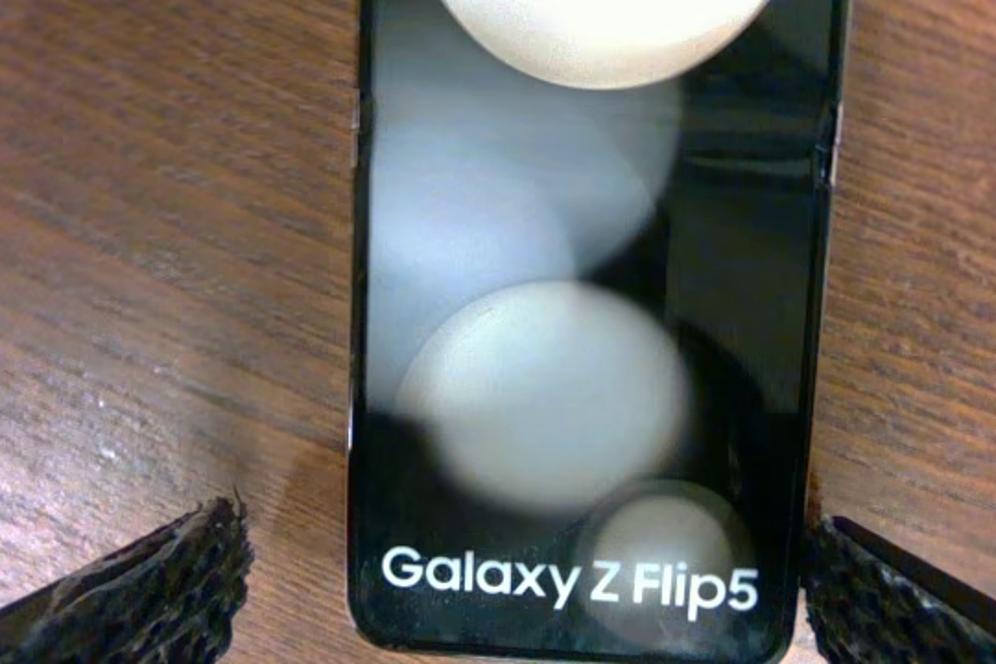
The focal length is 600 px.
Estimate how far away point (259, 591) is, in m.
0.106
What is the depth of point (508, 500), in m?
0.091
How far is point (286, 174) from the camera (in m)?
0.100
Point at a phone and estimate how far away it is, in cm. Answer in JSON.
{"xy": [594, 192], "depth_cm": 8.7}
